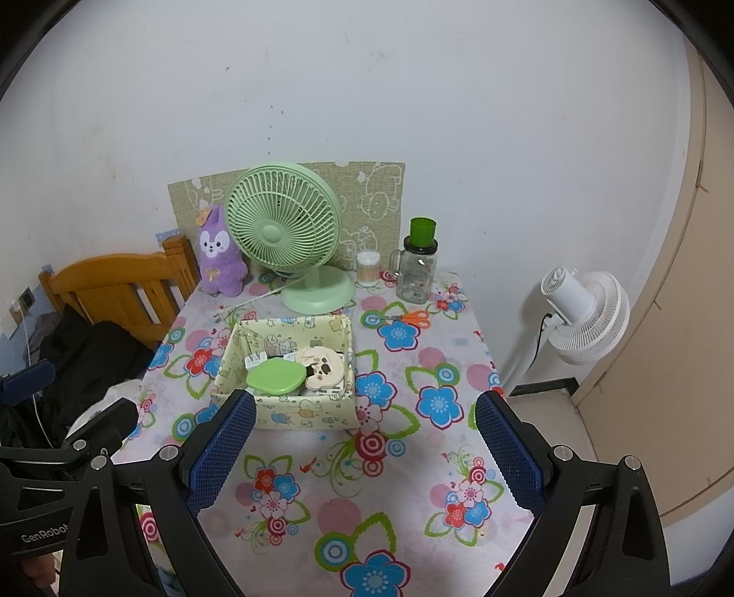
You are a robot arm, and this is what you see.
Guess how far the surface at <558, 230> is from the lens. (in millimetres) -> Estimated at 654mm.
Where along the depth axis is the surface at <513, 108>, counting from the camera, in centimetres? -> The depth is 44.9cm.
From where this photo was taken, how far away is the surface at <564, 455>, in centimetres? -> The surface at <564, 455> sits about 6.4cm away.
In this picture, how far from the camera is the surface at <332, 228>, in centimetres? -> I'd say 44.6cm.
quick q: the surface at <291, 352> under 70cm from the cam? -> Yes.
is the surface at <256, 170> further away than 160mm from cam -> Yes.
